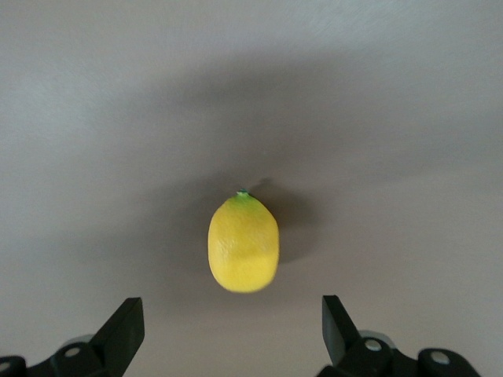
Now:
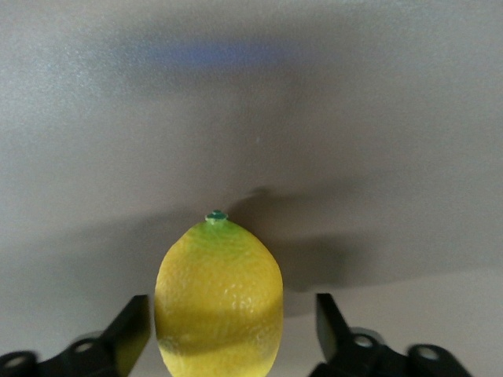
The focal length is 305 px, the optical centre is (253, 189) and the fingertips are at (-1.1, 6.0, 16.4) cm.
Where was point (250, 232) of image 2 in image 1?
[260, 202]
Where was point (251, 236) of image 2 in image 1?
[261, 205]
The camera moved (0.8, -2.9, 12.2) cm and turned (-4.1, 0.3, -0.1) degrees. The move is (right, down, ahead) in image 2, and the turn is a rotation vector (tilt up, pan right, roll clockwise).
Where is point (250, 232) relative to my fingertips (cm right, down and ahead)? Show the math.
Match in image 1: (260, 202)
Lens distortion: small
With the camera's turn undone = (260, 202) rotated by (4.1, -0.3, 0.1) degrees = (258, 180)
Shift in y = 180 − 232 = -52 px
Pixels from centre = 180 − 189 = -9 px
Depth = (focal length × move down − pixels from centre × move ahead) / shift = (305 × (-2.9) − (-9) × 12.2) / (-52) = (-884.5 − (-109.8)) / (-52) = -774.7 / (-52) = 14.9 cm
Right of the camera = (x − centre x) × depth / focal length = (250 − 253) × 14.9 / 305 = -0.1 cm
Down from the camera = (y − centre y) × depth / focal length = (232 − 189) × 14.9 / 305 = 2.1 cm
Offset = (right, down, depth) − fingertips = (-0.1, 2.1, 14.9) − (-1.1, 6.0, 16.4) = (1.0, -3.9, -1.5) cm
If I closed now, would that point be between the fingertips? no
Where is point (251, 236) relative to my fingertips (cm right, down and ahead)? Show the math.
Match in image 1: (261, 205)
Lens distortion: small
With the camera's turn undone = (261, 205) rotated by (4.1, -0.3, 0.1) degrees = (259, 183)
Shift in y = 183 − 236 = -53 px
Pixels from centre = 183 − 189 = -6 px
Depth = (focal length × move down − pixels from centre × move ahead) / shift = (305 × (-2.9) − (-6) × 12.2) / (-53) = (-884.5 − (-73.2)) / (-53) = -811.3 / (-53) = 15.3 cm
Right of the camera = (x − centre x) × depth / focal length = (251 − 253) × 15.3 / 305 = -0.1 cm
Down from the camera = (y − centre y) × depth / focal length = (236 − 189) × 15.3 / 305 = 2.4 cm
Offset = (right, down, depth) − fingertips = (-0.1, 2.4, 15.3) − (-1.1, 6.0, 16.4) = (1.0, -3.6, -1.1) cm
If I closed now, would that point be between the fingertips? no
